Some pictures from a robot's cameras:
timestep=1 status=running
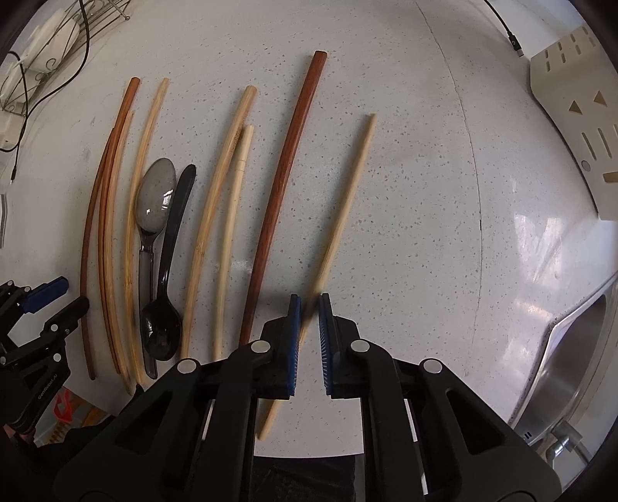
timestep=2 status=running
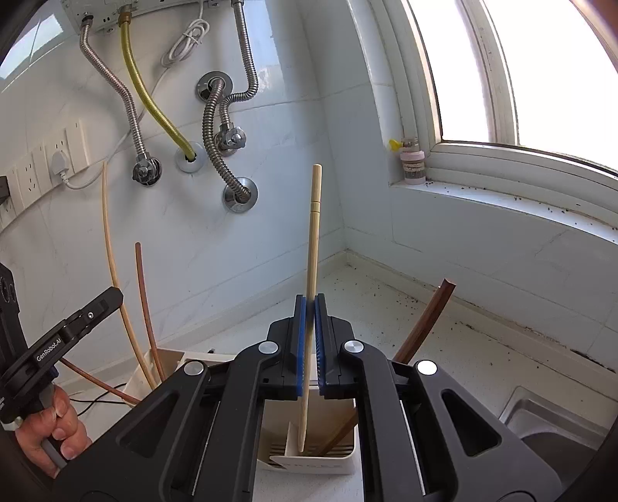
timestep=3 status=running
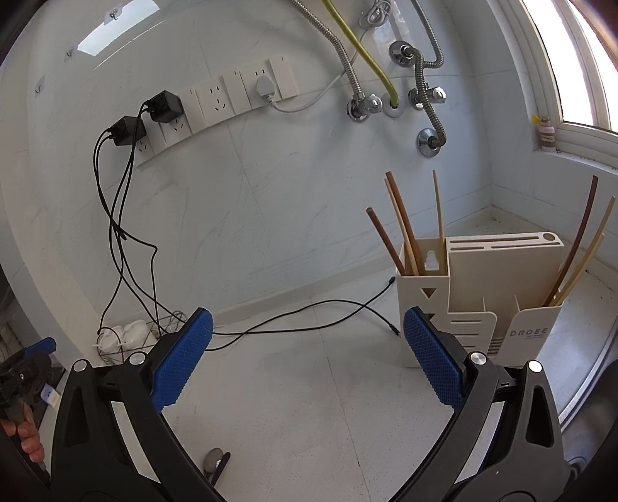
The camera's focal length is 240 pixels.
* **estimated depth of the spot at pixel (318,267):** 50.7 centimeters
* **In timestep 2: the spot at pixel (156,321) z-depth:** 38.3 centimeters
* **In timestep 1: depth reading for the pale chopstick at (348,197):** 12.2 centimeters
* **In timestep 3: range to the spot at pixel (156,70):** 29.5 centimeters
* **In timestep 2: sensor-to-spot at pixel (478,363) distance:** 25.7 centimeters
